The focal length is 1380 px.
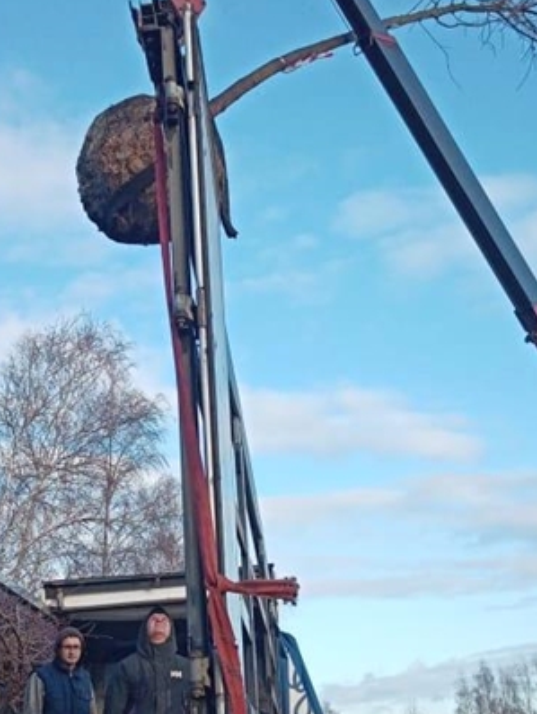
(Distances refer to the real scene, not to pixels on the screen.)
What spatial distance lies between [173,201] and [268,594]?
1.01 metres

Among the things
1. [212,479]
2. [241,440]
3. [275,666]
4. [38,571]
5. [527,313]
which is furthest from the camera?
[38,571]

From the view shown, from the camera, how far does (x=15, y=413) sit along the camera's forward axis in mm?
25695

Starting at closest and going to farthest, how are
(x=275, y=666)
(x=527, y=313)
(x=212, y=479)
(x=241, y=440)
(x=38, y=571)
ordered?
1. (x=212, y=479)
2. (x=241, y=440)
3. (x=275, y=666)
4. (x=527, y=313)
5. (x=38, y=571)

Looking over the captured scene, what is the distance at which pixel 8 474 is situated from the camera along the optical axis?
24.9 m

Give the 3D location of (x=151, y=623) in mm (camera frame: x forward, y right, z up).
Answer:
(7492, -638, -1457)

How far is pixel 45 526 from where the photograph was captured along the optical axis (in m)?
24.6

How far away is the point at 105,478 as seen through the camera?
25965mm

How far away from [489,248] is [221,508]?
5.57 meters

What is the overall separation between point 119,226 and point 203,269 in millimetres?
2666

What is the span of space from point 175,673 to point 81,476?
18.3m

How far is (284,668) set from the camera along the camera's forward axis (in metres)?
8.39

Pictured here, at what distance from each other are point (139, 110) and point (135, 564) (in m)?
22.4

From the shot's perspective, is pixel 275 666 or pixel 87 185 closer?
pixel 87 185

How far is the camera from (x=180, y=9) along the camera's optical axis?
12.2ft

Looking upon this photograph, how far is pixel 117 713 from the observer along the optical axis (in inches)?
292

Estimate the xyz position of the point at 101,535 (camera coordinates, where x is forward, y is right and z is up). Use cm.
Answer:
(2637, -321, -343)

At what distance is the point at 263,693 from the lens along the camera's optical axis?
18.7ft

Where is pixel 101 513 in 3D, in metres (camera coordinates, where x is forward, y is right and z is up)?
(25.99, -3.16, -2.97)

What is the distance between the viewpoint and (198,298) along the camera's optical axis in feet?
10.9

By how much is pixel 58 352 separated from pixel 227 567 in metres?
24.2

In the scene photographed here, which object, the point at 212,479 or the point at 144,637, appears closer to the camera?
the point at 212,479

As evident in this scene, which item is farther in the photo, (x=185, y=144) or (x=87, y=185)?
(x=87, y=185)
